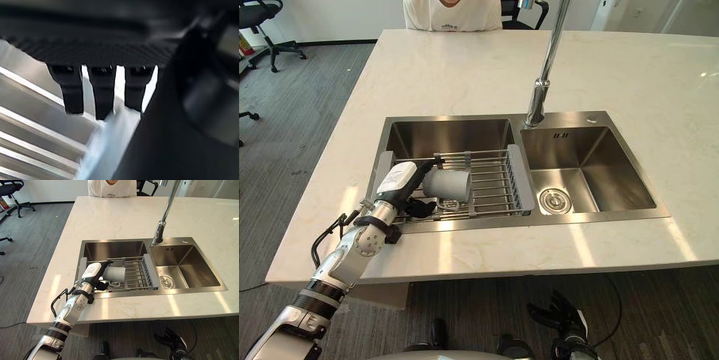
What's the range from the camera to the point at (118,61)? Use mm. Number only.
89
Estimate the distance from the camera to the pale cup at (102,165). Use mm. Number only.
139
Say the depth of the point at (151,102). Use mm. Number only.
64
